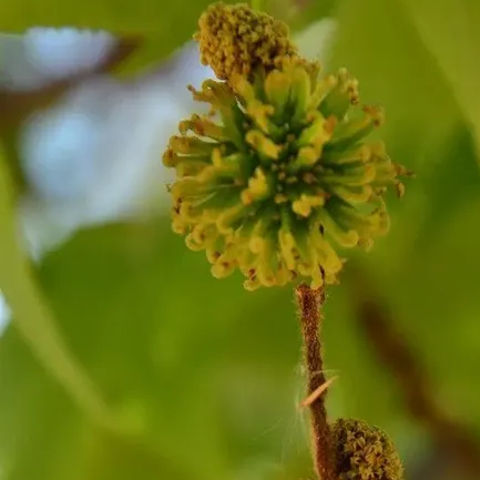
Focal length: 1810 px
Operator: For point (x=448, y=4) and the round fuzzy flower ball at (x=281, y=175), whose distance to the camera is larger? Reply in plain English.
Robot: Between point (x=448, y=4) and the round fuzzy flower ball at (x=281, y=175), the more distant from the lens is point (x=448, y=4).
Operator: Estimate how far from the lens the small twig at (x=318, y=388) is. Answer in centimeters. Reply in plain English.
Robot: The z-distance from the camera to the small twig at (x=318, y=388) is 11.5 centimeters.
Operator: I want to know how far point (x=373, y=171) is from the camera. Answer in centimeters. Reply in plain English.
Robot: From where the picture was taken, point (x=373, y=171) is about 11.8 centimeters away.
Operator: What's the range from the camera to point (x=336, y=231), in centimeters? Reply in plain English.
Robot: Point (x=336, y=231) is at a depth of 12.0 centimeters.
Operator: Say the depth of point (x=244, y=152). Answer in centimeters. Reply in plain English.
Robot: The z-distance from the camera to point (x=244, y=152) is 11.9 centimeters.
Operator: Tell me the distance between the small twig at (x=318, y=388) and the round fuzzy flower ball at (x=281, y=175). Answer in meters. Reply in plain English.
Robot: The estimated distance from the round fuzzy flower ball at (x=281, y=175) to the small twig at (x=318, y=388) is 0.015 meters.
